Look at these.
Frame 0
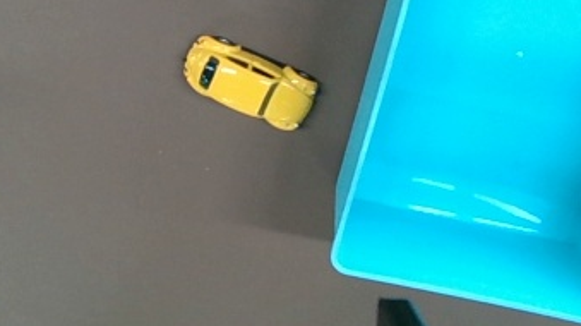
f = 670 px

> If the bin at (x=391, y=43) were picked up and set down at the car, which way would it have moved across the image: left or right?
left
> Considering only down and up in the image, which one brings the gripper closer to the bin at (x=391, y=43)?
up
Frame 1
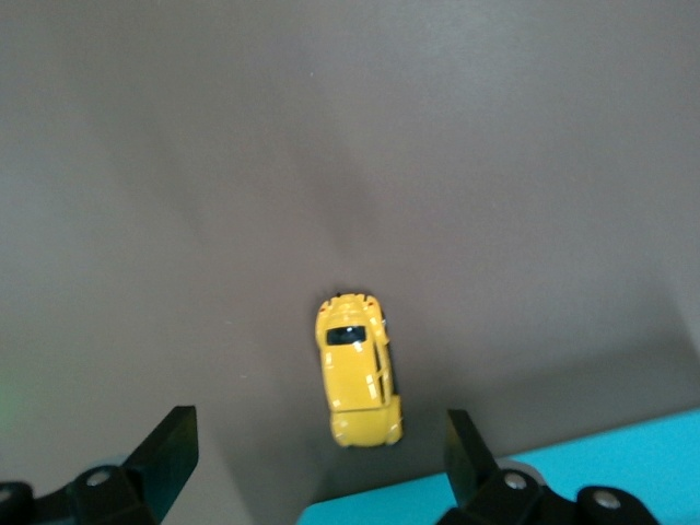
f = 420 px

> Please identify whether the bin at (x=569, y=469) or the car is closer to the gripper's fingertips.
car
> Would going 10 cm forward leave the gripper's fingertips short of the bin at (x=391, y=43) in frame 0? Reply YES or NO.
YES
